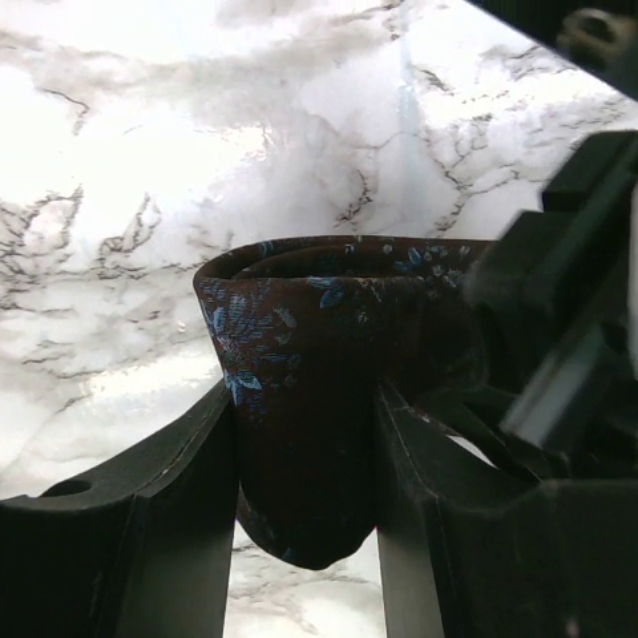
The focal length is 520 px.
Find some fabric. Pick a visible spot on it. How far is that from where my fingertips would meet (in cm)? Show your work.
Where the fingertips would meet: pixel (305, 391), depth ≈ 14.9 cm
Fabric: pixel (314, 318), depth ≈ 11.3 cm
Forward = object depth - fingertip depth = 11.3 - 14.9 = -3.6 cm
Right of the fingertips ≈ 0.3 cm
Down from the fingertips ≈ -2.0 cm
Total distance = sqrt(forward^2 + right^2 + down^2) = sqrt((-3.6)^2 + 0.3^2 + (-2.0)^2) = 4.1 cm
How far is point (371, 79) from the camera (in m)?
0.18
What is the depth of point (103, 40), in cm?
17.2
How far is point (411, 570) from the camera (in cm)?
6.8
